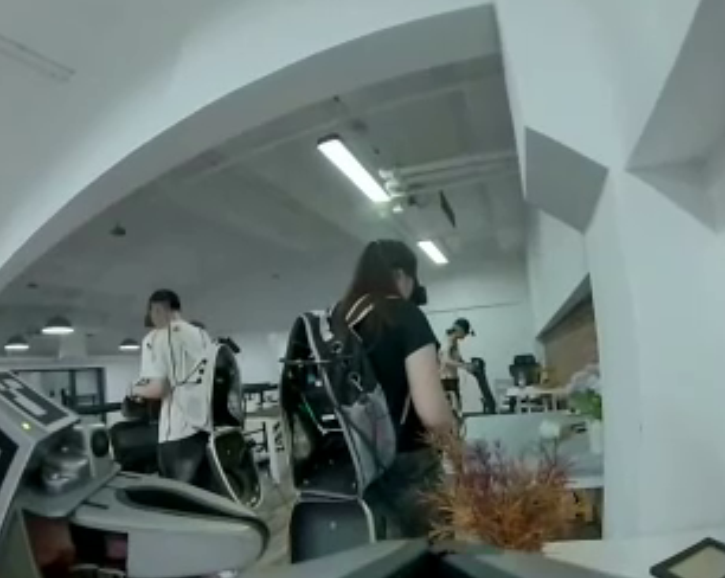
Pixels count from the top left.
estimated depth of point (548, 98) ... 68.4 cm
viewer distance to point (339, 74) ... 121.6 cm
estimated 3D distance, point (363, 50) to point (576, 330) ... 211.4 cm
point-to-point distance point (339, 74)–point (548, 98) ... 77.7 cm
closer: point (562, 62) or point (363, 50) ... point (562, 62)
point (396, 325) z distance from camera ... 89.9 cm
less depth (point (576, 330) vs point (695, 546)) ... point (695, 546)
